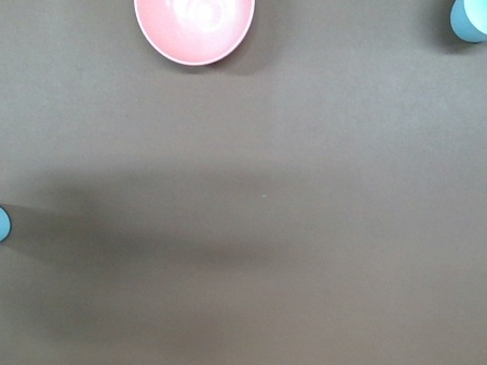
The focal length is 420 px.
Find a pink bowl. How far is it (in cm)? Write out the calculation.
Position in the image: (195, 9)
Edge pixels: (136, 15), (252, 15)
Size in the image = 252 - 136 = 116 px
True size ~ 13.0 cm
Depth = focal length * true size / size in the image = 420 * 13.0 / 116 = 47.1 cm
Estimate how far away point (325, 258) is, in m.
0.554
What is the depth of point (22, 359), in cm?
65.2
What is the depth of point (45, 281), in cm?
61.4
